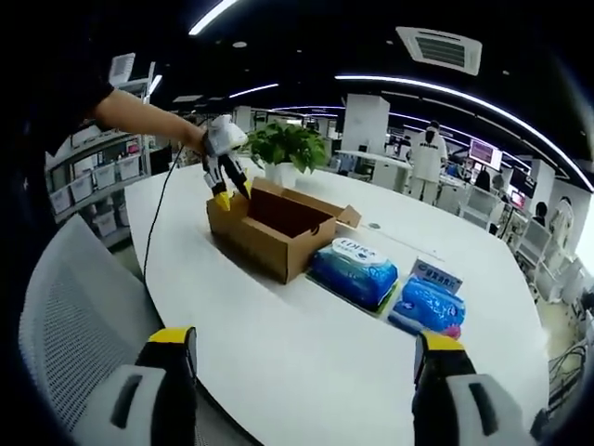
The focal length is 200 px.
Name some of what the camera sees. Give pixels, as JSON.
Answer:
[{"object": "box", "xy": [270, 232]}]

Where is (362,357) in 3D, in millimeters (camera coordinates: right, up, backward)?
(80, -164, -233)

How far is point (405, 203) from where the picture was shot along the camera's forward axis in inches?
34.21

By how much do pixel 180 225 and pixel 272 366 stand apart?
1.637ft

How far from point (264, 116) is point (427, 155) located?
5.346 meters

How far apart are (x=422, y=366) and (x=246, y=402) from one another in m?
0.206

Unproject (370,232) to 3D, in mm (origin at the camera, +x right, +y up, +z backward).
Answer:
(195, 23, -562)

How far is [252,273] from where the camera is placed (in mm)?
370

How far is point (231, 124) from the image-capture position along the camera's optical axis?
1.051 feet

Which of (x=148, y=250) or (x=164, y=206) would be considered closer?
(x=148, y=250)

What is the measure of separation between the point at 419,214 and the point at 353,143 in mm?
5102

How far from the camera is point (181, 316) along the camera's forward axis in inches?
10.11

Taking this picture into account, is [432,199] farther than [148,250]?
Yes

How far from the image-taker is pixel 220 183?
0.371m

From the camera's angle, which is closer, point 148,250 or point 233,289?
point 233,289

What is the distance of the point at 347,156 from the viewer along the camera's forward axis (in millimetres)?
4023

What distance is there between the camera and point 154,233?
0.459 meters

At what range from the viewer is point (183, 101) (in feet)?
14.124
